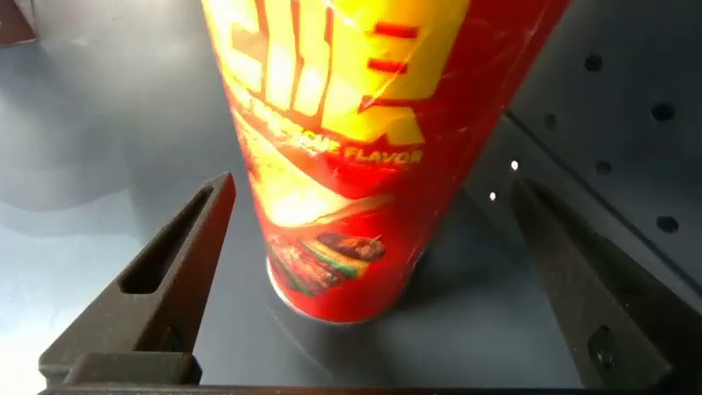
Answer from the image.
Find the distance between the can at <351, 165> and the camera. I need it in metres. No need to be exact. 0.07
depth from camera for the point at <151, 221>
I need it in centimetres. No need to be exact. 19
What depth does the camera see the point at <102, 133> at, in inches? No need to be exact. 8
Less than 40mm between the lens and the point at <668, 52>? no
